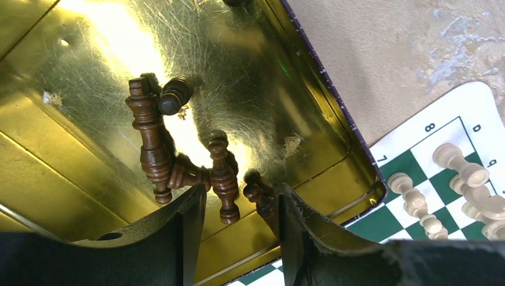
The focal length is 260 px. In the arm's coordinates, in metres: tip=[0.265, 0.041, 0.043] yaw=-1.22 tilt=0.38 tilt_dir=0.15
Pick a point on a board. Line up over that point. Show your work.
Board: at (460, 120)
Where the gripper would land: (241, 163)
Offset right in the image ~ 0.149 m
Offset up in the image ~ 0.028 m
Image right, in the arm's axes = (cos(yaw), sin(yaw)) = (cos(-1.22), sin(-1.22)) = (0.344, -0.939)
Image up, in the arm's axes = (-sin(yaw), cos(yaw)) = (0.939, 0.344)
Move = offset right * image right + offset up * image up = 0.149 * (0.344, -0.939) + 0.028 * (0.939, 0.344) = (0.078, -0.130) m
New position = tip + move = (0.265, 0.041) + (0.078, -0.130) = (0.343, -0.089) m
Length of the move = sqrt(0.078**2 + (-0.130)**2) = 0.152 m
Already lined up (within 0.02 m)? 0.152 >= 0.02, so no
